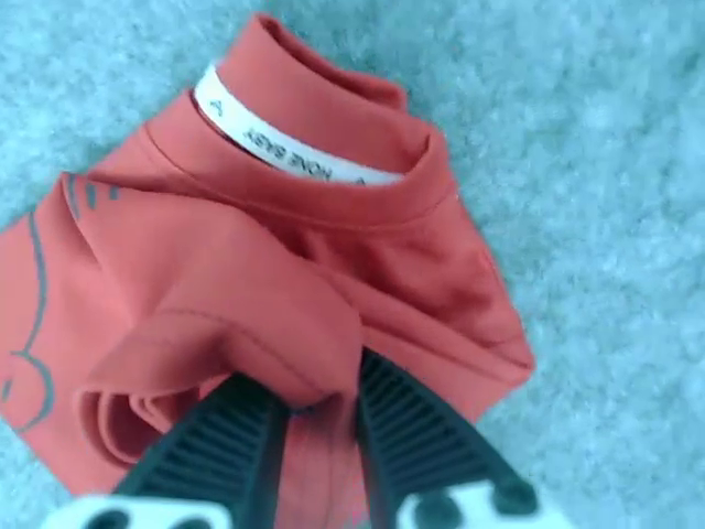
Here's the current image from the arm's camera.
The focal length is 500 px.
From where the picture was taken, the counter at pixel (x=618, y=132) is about 15 cm away.
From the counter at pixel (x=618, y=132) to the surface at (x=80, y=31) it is 17 cm.
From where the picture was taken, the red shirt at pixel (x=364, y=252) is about 14 cm away.
